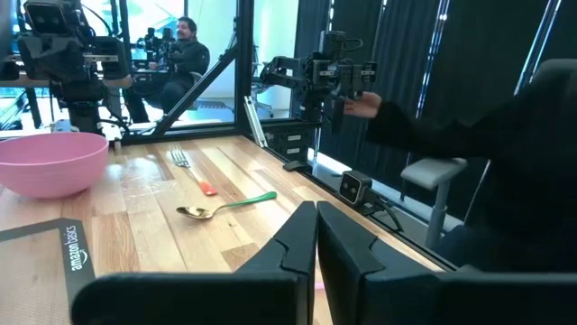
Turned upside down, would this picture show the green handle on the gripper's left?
no
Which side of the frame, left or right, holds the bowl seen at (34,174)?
left
